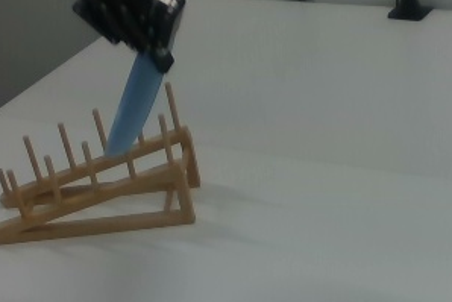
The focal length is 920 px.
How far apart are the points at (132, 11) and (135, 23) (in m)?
0.016
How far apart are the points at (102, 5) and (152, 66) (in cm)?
9.6
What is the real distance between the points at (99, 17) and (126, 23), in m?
0.034
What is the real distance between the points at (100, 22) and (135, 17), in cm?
5.8
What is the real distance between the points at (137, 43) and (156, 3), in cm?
7.0
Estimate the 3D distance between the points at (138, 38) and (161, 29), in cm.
5.0
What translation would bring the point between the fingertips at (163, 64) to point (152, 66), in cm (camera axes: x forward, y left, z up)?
-0.9, 1.0, -0.3
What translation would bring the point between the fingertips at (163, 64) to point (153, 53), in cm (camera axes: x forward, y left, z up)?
-3.0, 0.6, 0.7
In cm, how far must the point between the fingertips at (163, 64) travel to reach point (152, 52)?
3.3
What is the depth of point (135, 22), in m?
0.922
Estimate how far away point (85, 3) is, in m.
0.953
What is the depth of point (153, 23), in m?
0.955
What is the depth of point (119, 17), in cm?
93.3
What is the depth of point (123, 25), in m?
0.941
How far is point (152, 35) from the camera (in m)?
0.946
